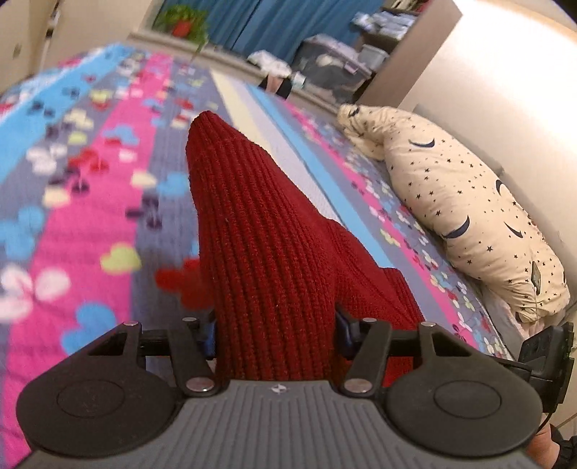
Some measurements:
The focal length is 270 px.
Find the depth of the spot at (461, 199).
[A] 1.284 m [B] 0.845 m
[B] 0.845 m
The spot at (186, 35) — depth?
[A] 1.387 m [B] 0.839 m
[A] 1.387 m
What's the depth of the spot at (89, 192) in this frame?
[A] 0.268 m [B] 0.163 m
[A] 0.268 m
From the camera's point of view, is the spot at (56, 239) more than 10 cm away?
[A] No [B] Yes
[B] Yes
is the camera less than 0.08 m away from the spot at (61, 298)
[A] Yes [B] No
[B] No
